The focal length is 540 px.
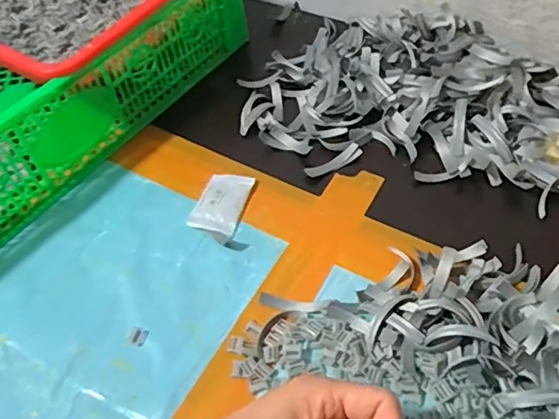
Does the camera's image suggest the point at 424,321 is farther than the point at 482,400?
Yes

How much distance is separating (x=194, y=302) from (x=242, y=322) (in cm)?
4.3

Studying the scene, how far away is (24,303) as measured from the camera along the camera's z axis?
1.399 feet

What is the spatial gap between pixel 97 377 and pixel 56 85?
0.232 meters

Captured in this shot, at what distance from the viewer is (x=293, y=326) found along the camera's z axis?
38.6cm

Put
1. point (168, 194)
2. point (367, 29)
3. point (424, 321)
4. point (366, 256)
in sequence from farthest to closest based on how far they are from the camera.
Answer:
point (367, 29), point (168, 194), point (366, 256), point (424, 321)

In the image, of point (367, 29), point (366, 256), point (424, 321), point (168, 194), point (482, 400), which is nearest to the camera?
point (482, 400)

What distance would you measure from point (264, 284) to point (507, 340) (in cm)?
17.8

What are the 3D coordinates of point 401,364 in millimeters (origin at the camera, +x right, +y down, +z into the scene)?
(83, 105, 359)

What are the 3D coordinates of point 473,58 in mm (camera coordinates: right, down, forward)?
(189, -146, 519)

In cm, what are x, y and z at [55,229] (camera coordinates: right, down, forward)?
(-19.1, 1.8, 47.2)

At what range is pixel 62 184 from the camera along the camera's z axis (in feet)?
1.643

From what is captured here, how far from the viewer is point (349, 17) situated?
633 mm

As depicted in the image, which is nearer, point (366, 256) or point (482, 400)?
point (482, 400)

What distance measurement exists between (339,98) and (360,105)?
0.024 metres

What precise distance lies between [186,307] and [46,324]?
4.12 inches

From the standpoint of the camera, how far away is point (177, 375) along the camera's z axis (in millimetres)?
375

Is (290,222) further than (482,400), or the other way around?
(290,222)

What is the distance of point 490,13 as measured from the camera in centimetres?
54.2

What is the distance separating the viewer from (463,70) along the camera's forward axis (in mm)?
508

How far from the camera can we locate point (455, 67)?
511 mm

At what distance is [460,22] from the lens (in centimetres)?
52.4

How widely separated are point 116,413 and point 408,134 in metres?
0.334
